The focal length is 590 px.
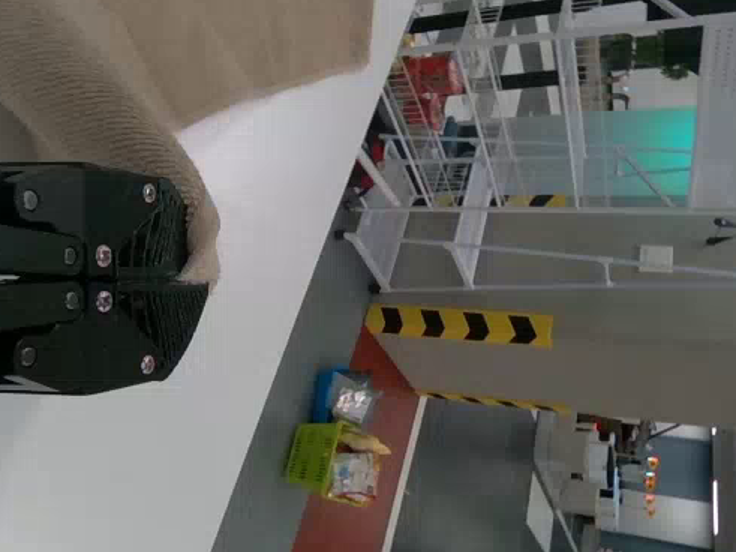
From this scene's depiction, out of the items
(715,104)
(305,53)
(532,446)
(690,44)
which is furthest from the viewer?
(532,446)

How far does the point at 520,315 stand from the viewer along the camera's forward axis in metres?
2.304

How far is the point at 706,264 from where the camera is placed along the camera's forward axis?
2131 mm

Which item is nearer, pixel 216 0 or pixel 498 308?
pixel 216 0

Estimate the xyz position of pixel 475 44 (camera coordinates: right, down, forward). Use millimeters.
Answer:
(290, -623, 1564)

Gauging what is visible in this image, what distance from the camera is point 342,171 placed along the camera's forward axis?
0.729 meters

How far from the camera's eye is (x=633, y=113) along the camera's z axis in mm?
2734

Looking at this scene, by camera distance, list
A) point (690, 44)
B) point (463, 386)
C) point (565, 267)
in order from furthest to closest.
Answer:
point (463, 386)
point (565, 267)
point (690, 44)

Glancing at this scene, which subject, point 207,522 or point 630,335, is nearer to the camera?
point 207,522

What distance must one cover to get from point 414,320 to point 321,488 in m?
0.840

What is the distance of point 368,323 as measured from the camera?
2627 millimetres

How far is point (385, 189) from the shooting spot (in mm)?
2277

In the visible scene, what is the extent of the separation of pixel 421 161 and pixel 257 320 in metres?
1.826

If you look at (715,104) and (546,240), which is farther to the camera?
(546,240)

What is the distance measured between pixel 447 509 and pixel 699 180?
272.3 cm

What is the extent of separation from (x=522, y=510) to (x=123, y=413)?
20.014 ft

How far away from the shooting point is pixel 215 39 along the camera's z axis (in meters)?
0.520

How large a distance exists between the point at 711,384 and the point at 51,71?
2471 mm

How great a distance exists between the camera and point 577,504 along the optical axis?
7.734m

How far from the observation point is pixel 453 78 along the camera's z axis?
1.777 m

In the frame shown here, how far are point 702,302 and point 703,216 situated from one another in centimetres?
39.7

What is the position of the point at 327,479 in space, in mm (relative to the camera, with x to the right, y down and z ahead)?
(-132, 674, 1964)

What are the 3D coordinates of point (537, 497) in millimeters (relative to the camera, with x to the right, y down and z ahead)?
(1930, 2526, 6597)
